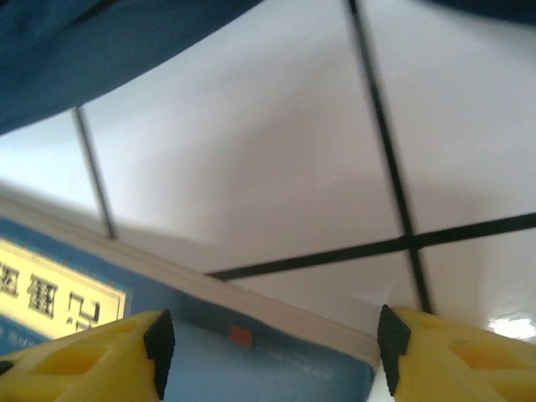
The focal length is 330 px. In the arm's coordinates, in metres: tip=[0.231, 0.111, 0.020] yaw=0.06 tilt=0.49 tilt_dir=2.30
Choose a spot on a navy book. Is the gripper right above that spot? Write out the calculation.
Navy book: pixel (209, 352)
Going straight down, the gripper lands at: (279, 320)
Offset right in the image ≈ -0.022 m
Offset up in the image ≈ -0.013 m
Image right, in the arm's axes = (cos(yaw), sin(yaw)) = (cos(0.06), sin(0.06)) = (0.998, 0.060)
Image up, in the arm's axes = (-sin(yaw), cos(yaw)) = (-0.060, 0.998)
Move = offset right * image right + offset up * image up = -0.022 * (0.998, 0.060) + (-0.013) * (-0.060, 0.998) = (-0.021, -0.014) m
Target = tip + move = (0.231, 0.111) + (-0.021, -0.014) = (0.210, 0.097) m
Length of the move = sqrt((-0.021)^2 + (-0.014)^2) = 0.025 m
Lined up (within 0.02 m)? 0.025 >= 0.02, so no
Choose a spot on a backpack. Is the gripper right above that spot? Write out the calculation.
Backpack: pixel (84, 50)
Going straight down, the gripper lands at: (279, 320)
Offset right in the image ≈ -0.053 m
Offset up in the image ≈ 0.080 m
Image right, in the arm's axes = (cos(yaw), sin(yaw)) = (cos(0.06), sin(0.06)) = (0.998, 0.060)
Image up, in the arm's axes = (-sin(yaw), cos(yaw)) = (-0.060, 0.998)
Move = offset right * image right + offset up * image up = -0.053 * (0.998, 0.060) + 0.080 * (-0.060, 0.998) = (-0.058, 0.077) m
Target = tip + move = (0.231, 0.111) + (-0.058, 0.077) = (0.173, 0.188) m
Length of the move = sqrt((-0.058)^2 + 0.077^2) = 0.096 m
Lined up (within 0.02 m)? 0.096 >= 0.02, so no
